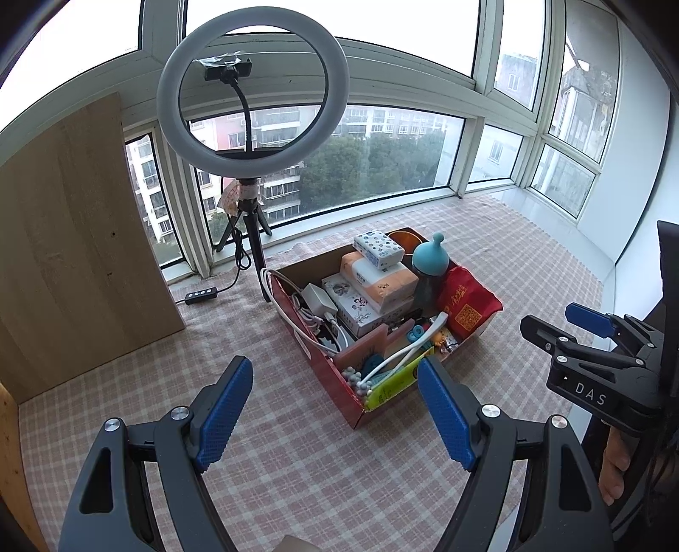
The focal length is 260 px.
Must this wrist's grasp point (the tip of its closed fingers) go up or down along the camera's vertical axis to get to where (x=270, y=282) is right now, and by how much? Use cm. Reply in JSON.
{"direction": "up", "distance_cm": 4.4}

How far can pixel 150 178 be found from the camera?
14.14 inches

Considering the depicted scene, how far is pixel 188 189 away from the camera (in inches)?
14.95

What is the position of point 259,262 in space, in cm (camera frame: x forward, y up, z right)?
(44.0, 4.4, -13.3)

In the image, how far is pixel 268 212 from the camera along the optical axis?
576 mm

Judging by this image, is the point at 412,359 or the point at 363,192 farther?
the point at 363,192

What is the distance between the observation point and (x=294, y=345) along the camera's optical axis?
1.345ft

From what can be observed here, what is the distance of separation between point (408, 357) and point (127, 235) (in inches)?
18.11

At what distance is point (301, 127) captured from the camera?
0.471m

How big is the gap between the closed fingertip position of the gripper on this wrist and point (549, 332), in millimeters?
149

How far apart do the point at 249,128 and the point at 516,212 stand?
1.073m

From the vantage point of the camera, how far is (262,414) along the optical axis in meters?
0.325

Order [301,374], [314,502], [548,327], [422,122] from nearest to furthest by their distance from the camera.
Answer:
1. [548,327]
2. [314,502]
3. [301,374]
4. [422,122]

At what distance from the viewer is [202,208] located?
0.449m

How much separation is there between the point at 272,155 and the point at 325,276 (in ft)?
0.749

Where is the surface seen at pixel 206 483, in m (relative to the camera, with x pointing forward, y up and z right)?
(0.240, -0.258, -0.170)

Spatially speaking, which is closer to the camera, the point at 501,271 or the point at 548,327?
the point at 548,327

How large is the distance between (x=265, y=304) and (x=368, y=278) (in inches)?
7.61

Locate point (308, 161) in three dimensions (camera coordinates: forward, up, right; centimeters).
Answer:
(54.3, 28.7, -6.1)

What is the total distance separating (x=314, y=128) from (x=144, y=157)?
307 mm

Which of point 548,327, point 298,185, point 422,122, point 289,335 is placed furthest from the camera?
point 422,122

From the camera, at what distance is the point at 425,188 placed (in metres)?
0.830

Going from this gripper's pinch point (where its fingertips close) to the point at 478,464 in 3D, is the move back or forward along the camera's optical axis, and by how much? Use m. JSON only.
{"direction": "back", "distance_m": 0.076}

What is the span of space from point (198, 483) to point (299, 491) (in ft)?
0.947

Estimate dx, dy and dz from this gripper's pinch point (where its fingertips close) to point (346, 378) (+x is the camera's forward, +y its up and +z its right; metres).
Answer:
(0.175, -0.076, 0.014)

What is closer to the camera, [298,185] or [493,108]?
[298,185]

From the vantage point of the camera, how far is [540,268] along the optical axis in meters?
0.614
